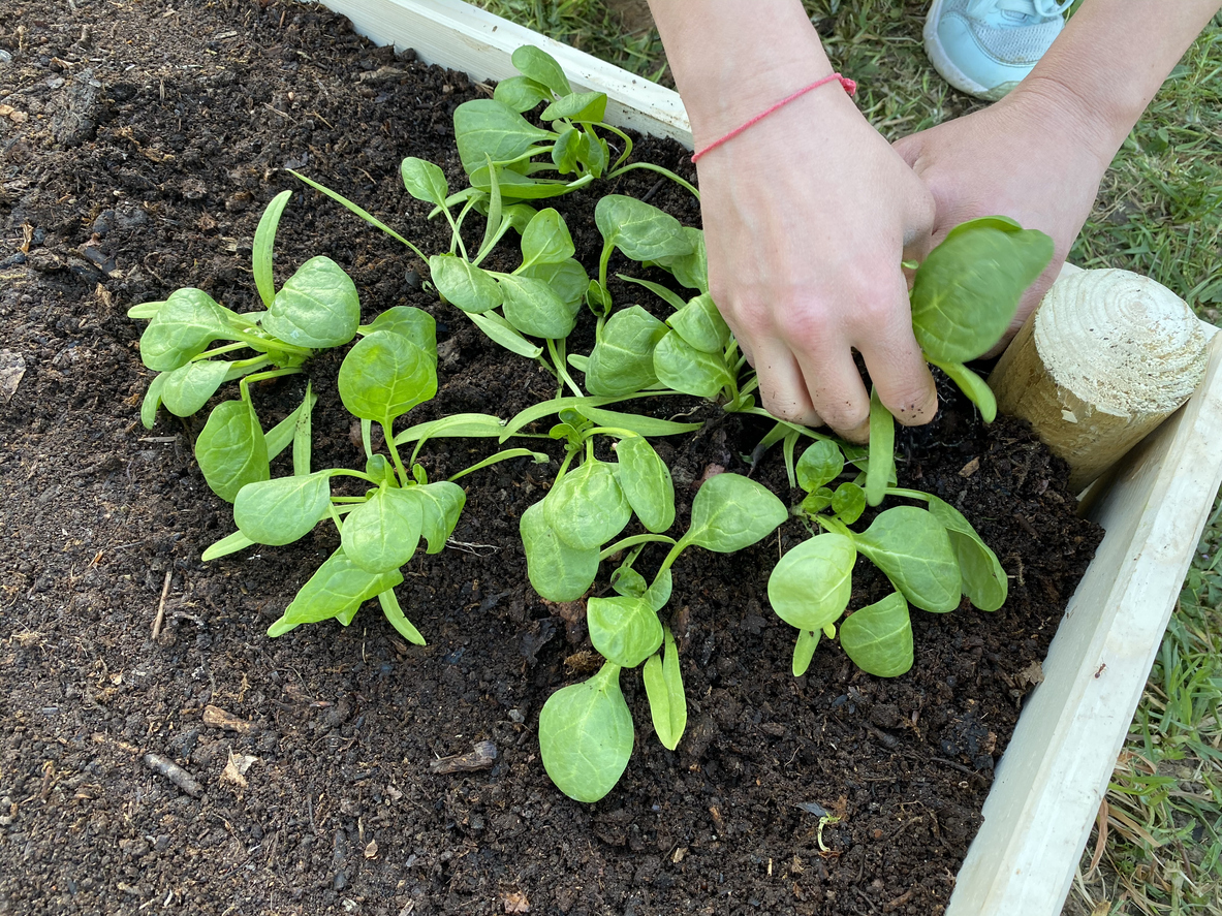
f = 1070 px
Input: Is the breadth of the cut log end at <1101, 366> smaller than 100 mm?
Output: Yep.
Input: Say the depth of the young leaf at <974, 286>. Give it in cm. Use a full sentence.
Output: Measured from the camera, the young leaf at <974, 286> is 32.4 cm away.
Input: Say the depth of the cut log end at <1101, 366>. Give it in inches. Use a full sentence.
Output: The distance between the lens and the cut log end at <1101, 366> is 14.4 in.
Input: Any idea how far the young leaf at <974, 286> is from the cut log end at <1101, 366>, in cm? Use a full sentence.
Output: The vector from the young leaf at <974, 286> to the cut log end at <1101, 366> has a length of 7.3 cm.
